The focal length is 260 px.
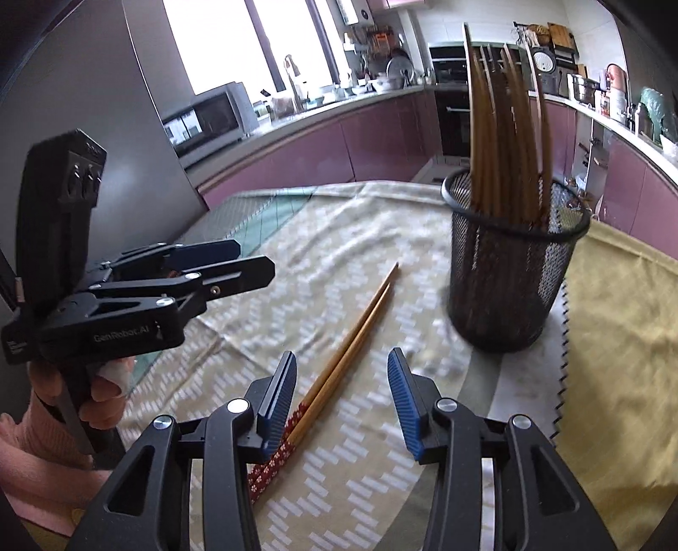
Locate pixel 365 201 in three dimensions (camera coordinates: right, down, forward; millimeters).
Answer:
(33, -121, 328)

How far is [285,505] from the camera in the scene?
0.116 meters

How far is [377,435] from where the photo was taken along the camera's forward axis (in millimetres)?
139

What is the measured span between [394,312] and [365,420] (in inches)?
3.43

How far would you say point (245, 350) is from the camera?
21.1 cm

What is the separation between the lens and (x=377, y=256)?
9.97 inches

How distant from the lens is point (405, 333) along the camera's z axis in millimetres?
184

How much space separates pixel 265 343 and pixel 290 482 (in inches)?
4.64

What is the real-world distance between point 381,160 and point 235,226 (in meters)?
1.261

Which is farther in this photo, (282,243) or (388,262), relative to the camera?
(282,243)

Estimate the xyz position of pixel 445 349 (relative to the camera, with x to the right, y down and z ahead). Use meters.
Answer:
(0.072, 0.038, 0.166)

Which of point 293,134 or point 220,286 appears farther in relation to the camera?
point 293,134

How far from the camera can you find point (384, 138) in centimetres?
135.4

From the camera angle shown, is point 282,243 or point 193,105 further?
point 193,105

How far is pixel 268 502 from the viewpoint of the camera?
0.119 m

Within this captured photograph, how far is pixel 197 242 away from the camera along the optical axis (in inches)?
15.99

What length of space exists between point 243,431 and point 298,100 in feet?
5.807

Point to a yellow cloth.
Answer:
(615, 339)
